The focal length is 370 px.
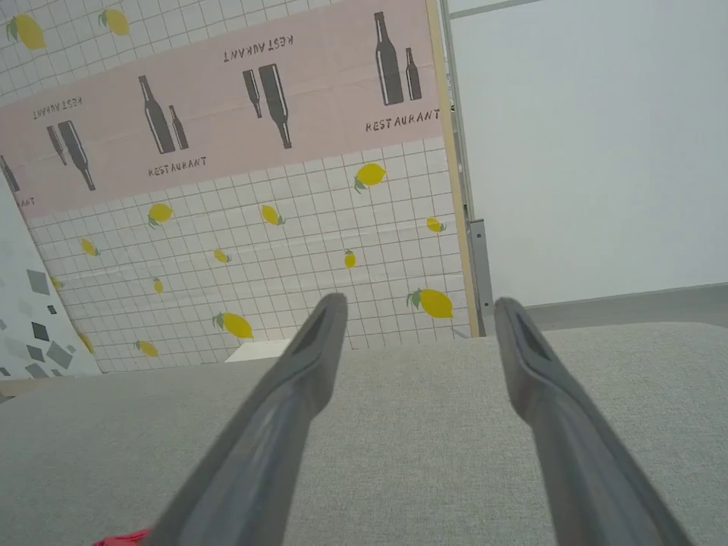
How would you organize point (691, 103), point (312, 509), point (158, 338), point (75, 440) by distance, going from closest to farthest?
point (312, 509)
point (75, 440)
point (691, 103)
point (158, 338)

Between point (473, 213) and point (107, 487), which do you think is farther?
point (473, 213)

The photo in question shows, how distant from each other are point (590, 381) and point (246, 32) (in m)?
0.950

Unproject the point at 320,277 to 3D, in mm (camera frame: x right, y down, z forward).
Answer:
(-114, 12, 1023)

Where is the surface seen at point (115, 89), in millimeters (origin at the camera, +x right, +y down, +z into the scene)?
(-611, -453, 969)

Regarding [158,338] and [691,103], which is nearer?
[691,103]

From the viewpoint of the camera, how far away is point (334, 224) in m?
0.963

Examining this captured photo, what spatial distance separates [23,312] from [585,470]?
5.633ft

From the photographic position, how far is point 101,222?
3.662 feet

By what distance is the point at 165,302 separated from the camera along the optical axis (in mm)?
1167

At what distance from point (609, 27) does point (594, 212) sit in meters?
0.450

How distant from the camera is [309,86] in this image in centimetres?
86.2

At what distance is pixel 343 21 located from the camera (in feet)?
2.619

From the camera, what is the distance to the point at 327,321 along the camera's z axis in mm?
97

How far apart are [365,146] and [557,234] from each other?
0.585m

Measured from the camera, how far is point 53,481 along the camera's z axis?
1.243ft

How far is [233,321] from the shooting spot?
1138 millimetres

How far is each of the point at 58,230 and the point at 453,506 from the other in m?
1.344

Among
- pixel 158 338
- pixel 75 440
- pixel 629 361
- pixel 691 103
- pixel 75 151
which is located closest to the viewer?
pixel 629 361

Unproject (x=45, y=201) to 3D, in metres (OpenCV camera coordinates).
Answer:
(-0.903, -0.204, 1.134)

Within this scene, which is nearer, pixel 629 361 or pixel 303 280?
pixel 629 361

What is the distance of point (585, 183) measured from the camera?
941 millimetres

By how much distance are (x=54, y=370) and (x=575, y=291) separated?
5.818ft
